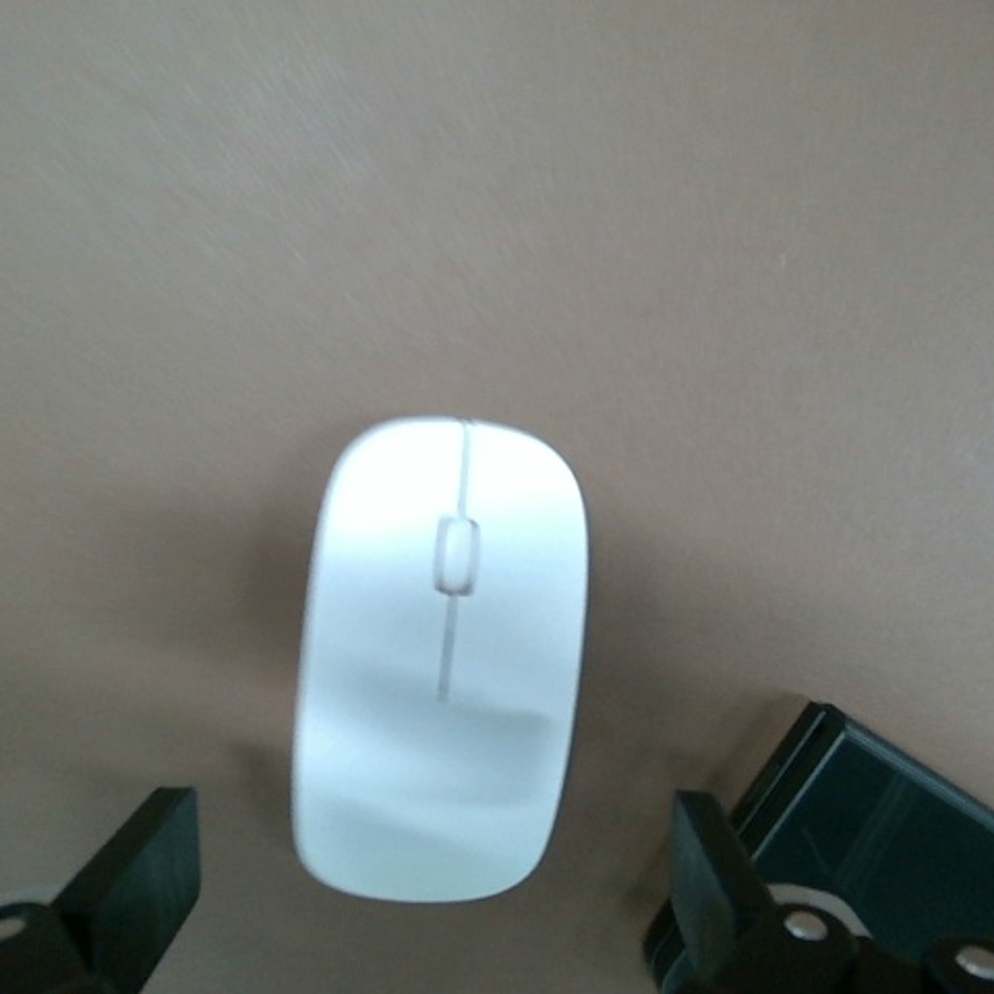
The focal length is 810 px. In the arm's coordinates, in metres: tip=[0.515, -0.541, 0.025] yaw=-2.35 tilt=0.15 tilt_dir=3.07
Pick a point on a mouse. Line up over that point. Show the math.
Mouse: pixel (446, 657)
Where the gripper would land: (433, 768)
Offset right in the image ≈ 0.004 m
Offset up in the image ≈ 0.026 m
Image right, in the arm's axes = (cos(yaw), sin(yaw)) = (cos(-2.35), sin(-2.35)) = (-0.703, -0.711)
Image up, in the arm's axes = (-sin(yaw), cos(yaw)) = (0.711, -0.703)
Move = offset right × image right + offset up × image up = 0.004 × (-0.703, -0.711) + 0.026 × (0.711, -0.703) = (0.016, -0.021) m
Target = tip + move = (0.515, -0.541) + (0.016, -0.021) = (0.531, -0.562) m
Distance to move = √(0.016² + (-0.021)²) = 0.026 m
Lined up already (within 0.02 m)? 0.026 ≥ 0.02, so no
